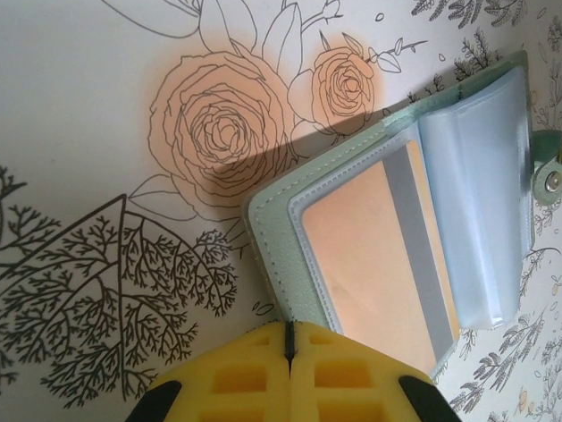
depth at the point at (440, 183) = 12.7cm.
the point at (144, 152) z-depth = 7.7cm.
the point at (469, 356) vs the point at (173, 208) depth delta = 9.2cm.
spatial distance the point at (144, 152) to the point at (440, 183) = 10.2cm.
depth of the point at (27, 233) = 6.7cm.
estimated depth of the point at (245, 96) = 8.9cm.
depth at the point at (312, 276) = 9.6cm.
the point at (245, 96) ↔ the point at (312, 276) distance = 5.1cm.
